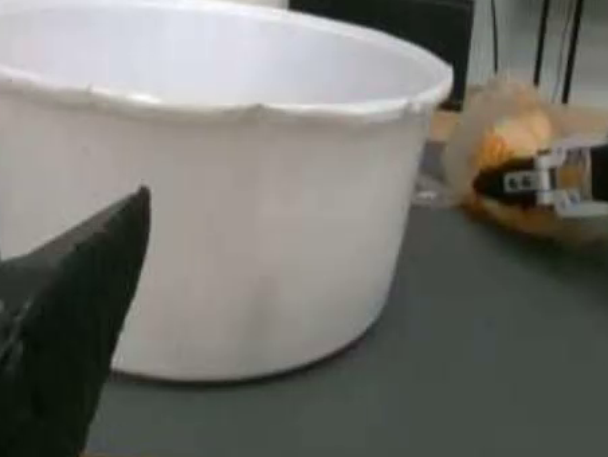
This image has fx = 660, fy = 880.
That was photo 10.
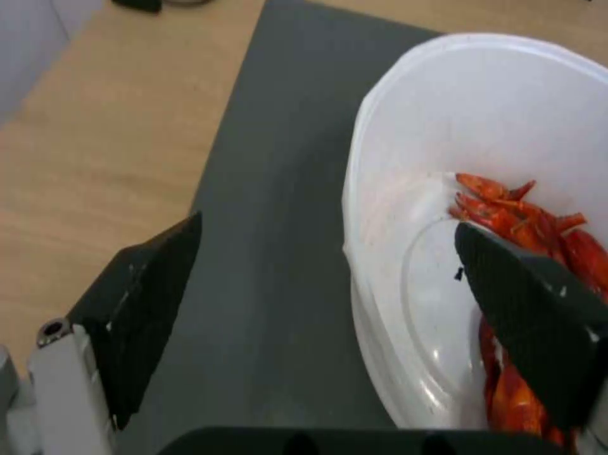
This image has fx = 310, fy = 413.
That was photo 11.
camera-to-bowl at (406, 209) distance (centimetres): 24.9
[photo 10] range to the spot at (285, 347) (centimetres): 27.0
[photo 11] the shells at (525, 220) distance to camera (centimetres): 23.7
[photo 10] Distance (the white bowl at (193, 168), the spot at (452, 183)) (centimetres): 26.7
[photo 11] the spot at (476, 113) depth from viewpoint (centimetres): 23.0
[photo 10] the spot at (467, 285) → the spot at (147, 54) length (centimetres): 21.8
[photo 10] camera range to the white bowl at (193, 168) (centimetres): 22.8
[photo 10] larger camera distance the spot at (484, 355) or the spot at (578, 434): spot at (484, 355)
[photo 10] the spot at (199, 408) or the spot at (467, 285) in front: spot at (199, 408)
